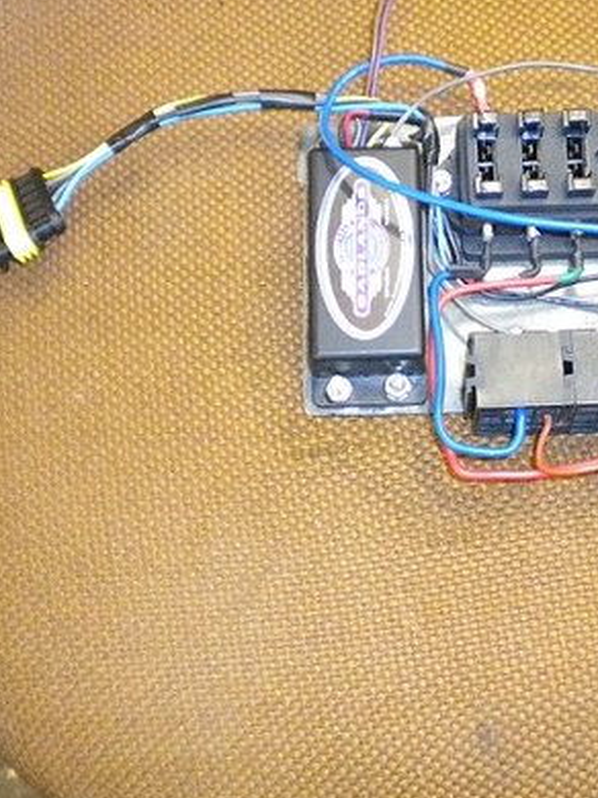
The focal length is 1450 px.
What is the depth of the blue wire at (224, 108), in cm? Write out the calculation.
Edge pixels: (53, 201), (416, 107)
True size: about 12.8 cm
Size in the image = sqrt((416 - 53)^2 + (201 - 107)^2) = 375 px
Depth = focal length * true size / size in the image = 1450 * 12.8 / 375 = 49.5 cm
